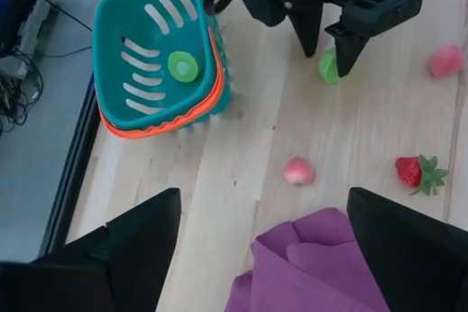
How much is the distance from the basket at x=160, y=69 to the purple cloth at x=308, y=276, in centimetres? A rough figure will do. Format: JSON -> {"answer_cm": 36}
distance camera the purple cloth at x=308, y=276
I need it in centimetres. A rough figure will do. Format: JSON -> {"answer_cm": 25}
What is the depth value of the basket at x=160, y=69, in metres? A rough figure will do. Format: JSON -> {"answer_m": 0.45}
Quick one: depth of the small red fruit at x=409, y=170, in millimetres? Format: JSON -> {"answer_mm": 278}
